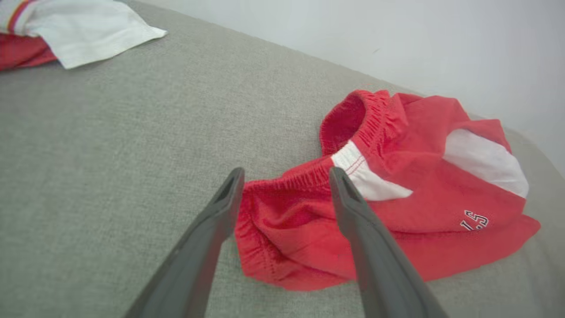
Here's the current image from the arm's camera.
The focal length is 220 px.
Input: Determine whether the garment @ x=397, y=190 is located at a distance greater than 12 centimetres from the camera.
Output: yep
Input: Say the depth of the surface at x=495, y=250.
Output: Close to 20.1 centimetres.
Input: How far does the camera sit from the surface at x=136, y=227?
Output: Around 13.6 centimetres.
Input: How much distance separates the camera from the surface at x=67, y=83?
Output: I'd estimate 17.9 centimetres.
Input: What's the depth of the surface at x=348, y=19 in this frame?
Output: About 45.9 centimetres from the camera.
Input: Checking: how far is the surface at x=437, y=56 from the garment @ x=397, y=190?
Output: 54.1 centimetres
